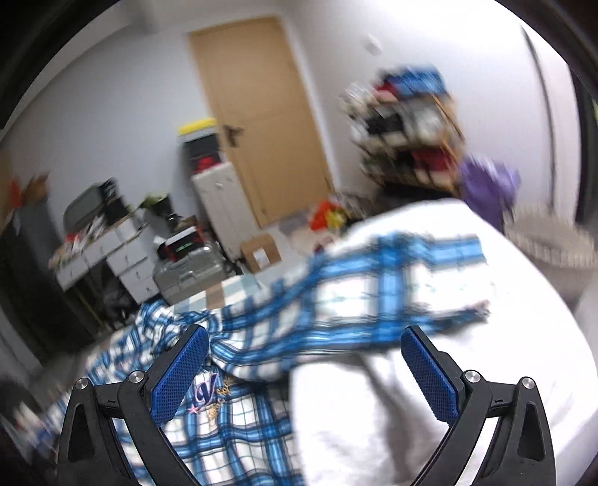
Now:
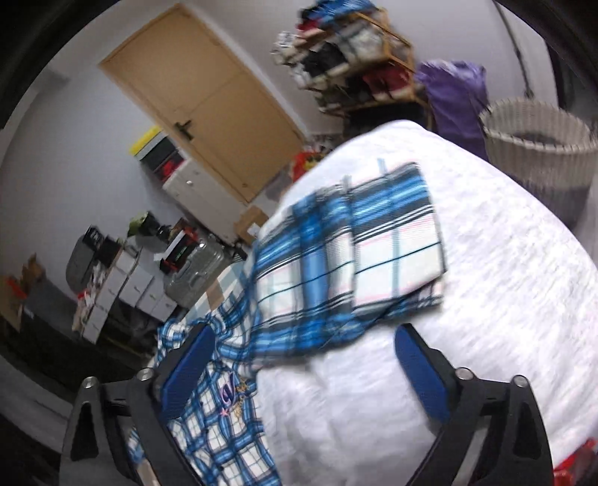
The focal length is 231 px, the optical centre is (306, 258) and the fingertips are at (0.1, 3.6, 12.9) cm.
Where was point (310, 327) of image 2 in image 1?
[382, 328]
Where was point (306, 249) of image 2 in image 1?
[384, 271]
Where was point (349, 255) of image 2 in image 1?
[425, 281]
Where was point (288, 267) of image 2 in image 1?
[361, 280]
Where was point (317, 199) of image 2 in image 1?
[405, 238]
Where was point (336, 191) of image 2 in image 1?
[422, 237]
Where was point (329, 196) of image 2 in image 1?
[415, 239]
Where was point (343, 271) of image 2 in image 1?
[419, 291]
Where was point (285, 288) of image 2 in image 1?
[355, 296]
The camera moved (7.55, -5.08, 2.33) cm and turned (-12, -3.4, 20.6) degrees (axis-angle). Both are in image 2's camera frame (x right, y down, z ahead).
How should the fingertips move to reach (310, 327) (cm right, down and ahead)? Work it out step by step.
Match in image 1: (382, 328)
Lens distortion: too large to triangulate
Estimated depth: about 14.2 cm
Right of the camera: about 0.3 cm
Down from the camera: about 4.4 cm
Offset = (right, down, depth) - fingertips = (0.3, 4.4, 14.2) - (0.1, 3.6, 12.9) = (0.2, 0.8, 1.3) cm
Between the fingers? maybe
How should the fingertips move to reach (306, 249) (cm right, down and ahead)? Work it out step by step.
Match in image 1: (384, 271)
Lens distortion: small
Corrected for the turn = (384, 271) rotated by (12, 3.4, -20.6) degrees = (392, 191)
Disparity in x = 392 - 306 = 86 px
Pixels from centre = 392 - 306 = 86 px
Depth = (focal length * move right - pixels from centre * move ahead) / disparity = (231 * 7.55 - 86 * 2.33) / 86 = (1744.05 - 200.38) / 86 = 1543.67 / 86 = 17.9 cm
Right of the camera = (x - centre x) * depth / focal length = (306 - 306) * 17.9 / 231 = 0.0 cm
Down from the camera = (y - centre y) * depth / focal length = (249 - 258) * 17.9 / 231 = -0.7 cm
Offset = (right, down, depth) - fingertips = (0.0, -0.7, 17.9) - (0.1, 3.6, 12.9) = (-0.1, -4.3, 5.0) cm
Between the fingers? no
